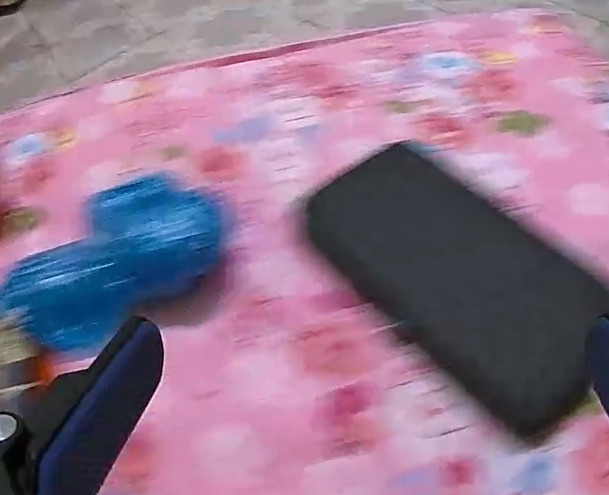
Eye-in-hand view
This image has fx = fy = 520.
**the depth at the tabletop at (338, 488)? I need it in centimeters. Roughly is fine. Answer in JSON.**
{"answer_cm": 18}

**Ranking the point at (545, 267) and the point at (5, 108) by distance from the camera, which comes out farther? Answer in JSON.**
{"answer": "point at (5, 108)"}

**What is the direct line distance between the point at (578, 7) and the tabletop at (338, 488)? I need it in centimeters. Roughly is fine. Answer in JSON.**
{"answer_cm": 154}

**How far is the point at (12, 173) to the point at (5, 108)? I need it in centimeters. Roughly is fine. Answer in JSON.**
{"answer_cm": 121}

